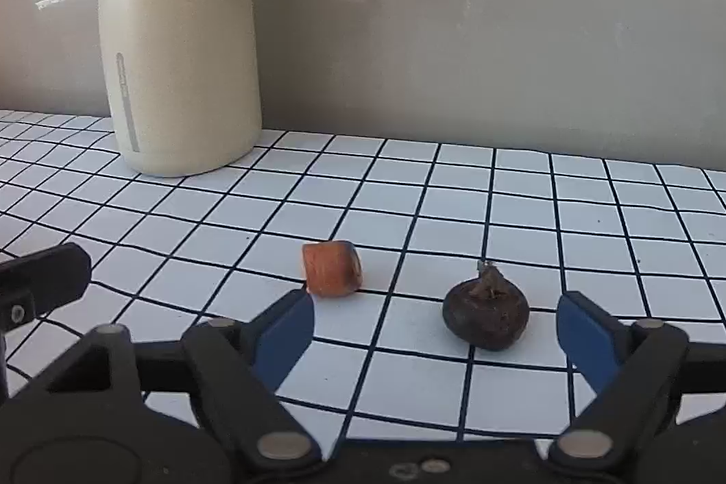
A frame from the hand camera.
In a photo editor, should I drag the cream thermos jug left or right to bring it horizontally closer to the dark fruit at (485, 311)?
right

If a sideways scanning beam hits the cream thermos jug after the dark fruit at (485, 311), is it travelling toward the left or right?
left

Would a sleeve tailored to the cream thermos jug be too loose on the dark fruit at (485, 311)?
yes

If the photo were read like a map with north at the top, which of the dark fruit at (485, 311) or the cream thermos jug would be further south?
the dark fruit

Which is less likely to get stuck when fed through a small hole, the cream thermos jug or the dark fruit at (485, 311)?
the dark fruit

